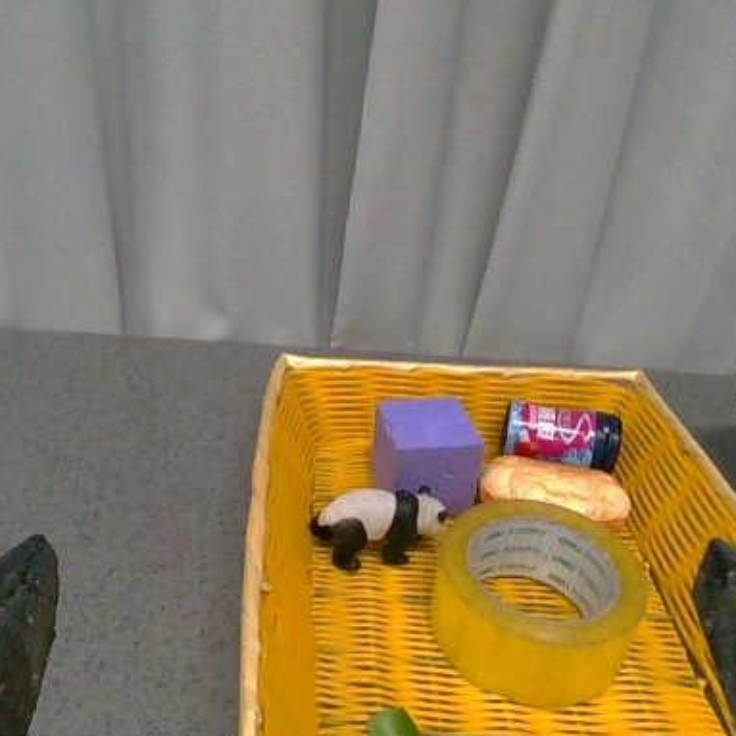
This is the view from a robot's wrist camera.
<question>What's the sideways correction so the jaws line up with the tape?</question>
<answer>108mm to the right</answer>
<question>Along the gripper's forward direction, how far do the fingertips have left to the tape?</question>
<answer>194mm</answer>
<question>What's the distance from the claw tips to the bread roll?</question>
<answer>418mm</answer>
